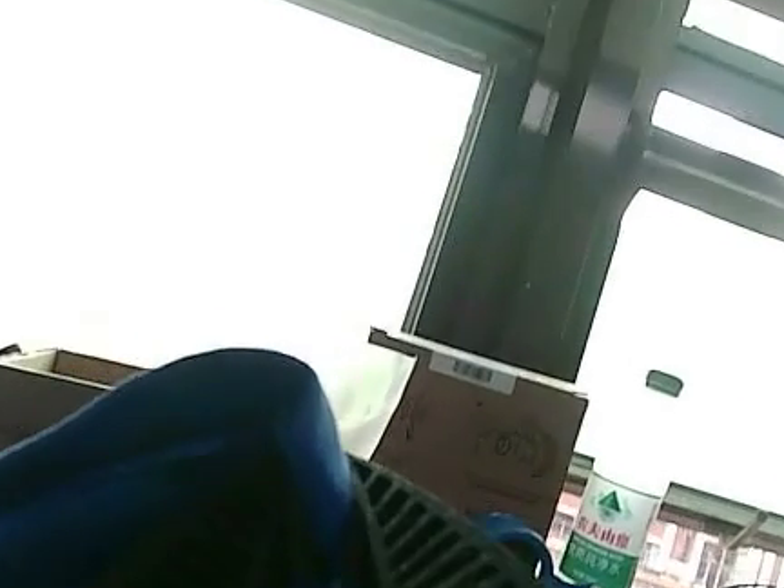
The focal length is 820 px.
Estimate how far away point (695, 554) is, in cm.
107.7
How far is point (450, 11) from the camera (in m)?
1.11
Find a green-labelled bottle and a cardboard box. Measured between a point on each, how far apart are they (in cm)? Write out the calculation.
Green-labelled bottle: at (605, 530), depth ≈ 81.9 cm
Cardboard box: at (490, 438), depth ≈ 81.5 cm
Gap in the image plane ≈ 14.6 cm
Depth gap = 81.9 − 81.5 = 0.4 cm
Total distance = √(gap in the image plane² + depth gap²) = √(14.6² + 0.4²) = 14.6 cm
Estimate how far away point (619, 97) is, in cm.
109.4
